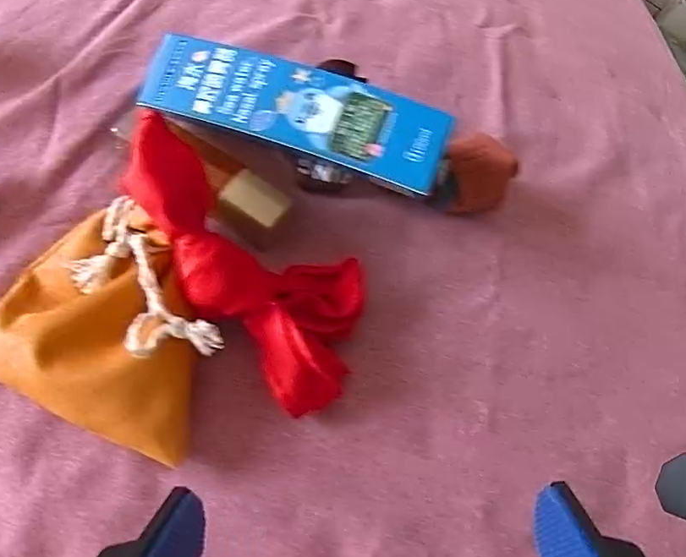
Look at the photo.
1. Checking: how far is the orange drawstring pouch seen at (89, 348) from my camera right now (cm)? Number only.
21.4
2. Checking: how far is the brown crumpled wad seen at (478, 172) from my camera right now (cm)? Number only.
31.3
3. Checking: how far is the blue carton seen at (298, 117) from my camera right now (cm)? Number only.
26.8
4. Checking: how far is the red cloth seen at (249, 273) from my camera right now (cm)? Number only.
24.0
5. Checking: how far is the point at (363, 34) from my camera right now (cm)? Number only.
40.8
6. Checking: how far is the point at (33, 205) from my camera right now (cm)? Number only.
27.0
